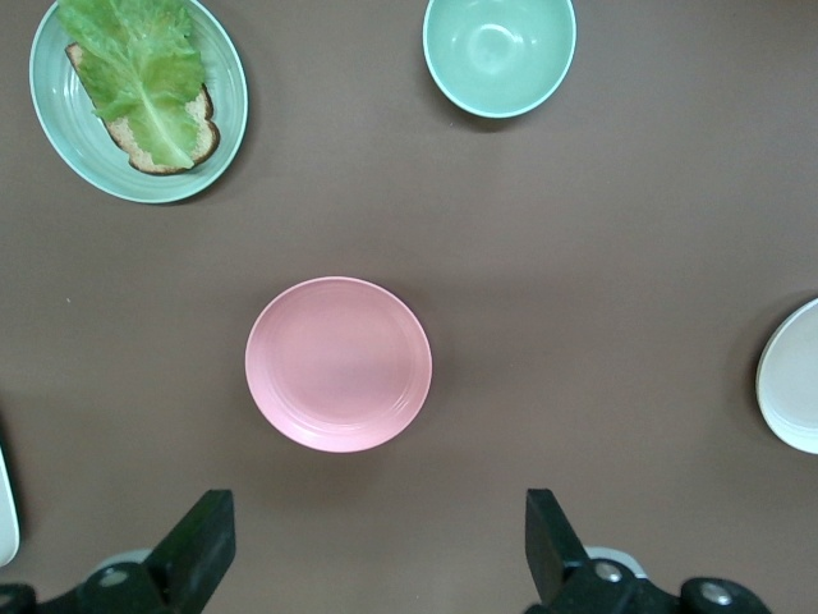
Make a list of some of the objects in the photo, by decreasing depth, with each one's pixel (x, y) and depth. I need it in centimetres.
1. white plate: [787, 372]; 55.1 cm
2. pink plate: [335, 363]; 55.0 cm
3. bread slice: [200, 108]; 47.0 cm
4. mint green plate: [63, 108]; 46.9 cm
5. mint green plate: [491, 58]; 46.5 cm
6. green lettuce leaf: [141, 64]; 44.2 cm

